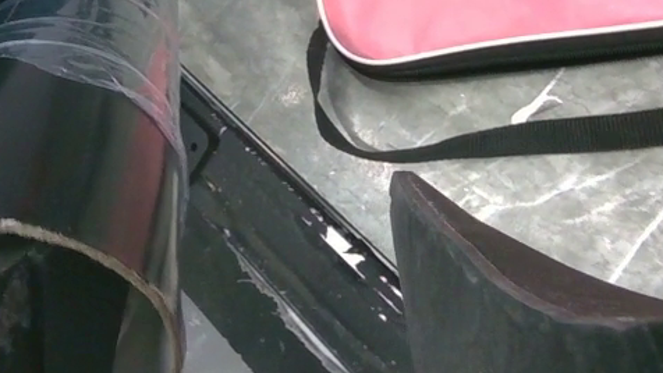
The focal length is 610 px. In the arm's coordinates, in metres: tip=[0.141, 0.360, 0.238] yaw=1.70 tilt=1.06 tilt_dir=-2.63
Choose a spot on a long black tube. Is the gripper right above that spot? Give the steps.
Long black tube: pixel (29, 153)
Going straight down, the gripper lands at: (262, 181)
Gap right in the image ~ -0.003 m
Gap up in the image ~ 0.006 m
Image right, in the arm's axes = (cos(yaw), sin(yaw)) = (cos(1.70), sin(1.70)) = (-0.129, 0.992)
Image up, in the arm's axes = (-sin(yaw), cos(yaw)) = (-0.992, -0.129)
Move = gap right * image right + gap up * image up = -0.003 * (-0.129, 0.992) + 0.006 * (-0.992, -0.129) = (-0.006, -0.004) m
Goal = tip + move = (0.141, 0.360) + (-0.006, -0.004) = (0.135, 0.356) m
Distance to move = sqrt((-0.006)**2 + (-0.004)**2) = 0.007 m
Lined up (within 0.02 m)? 0.007 < 0.02, so yes
